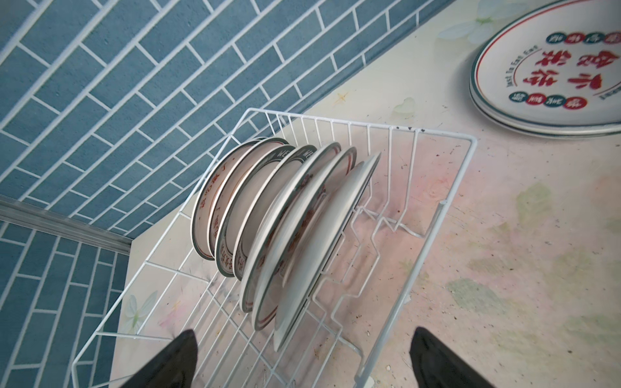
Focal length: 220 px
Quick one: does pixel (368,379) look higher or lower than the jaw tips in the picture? In the picture, pixel (368,379) appears lower than the jaw tips.
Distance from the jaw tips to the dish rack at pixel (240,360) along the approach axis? The gripper's remaining advance to be level with the dish rack is 135mm.
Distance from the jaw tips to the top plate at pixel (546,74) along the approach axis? The gripper's remaining advance to be level with the top plate at pixel (546,74) is 256mm.
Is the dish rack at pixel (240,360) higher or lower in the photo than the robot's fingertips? The dish rack at pixel (240,360) is lower in the photo.
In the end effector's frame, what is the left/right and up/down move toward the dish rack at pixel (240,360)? The sideways and vertical offset from the gripper's axis to the dish rack at pixel (240,360) is 87mm left and 236mm down.
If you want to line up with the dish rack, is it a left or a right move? Relative to my fingers, the dish rack is on my left.
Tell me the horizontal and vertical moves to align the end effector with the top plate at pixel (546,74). To point right at the top plate at pixel (546,74), I need to shift 314mm right and 110mm up.
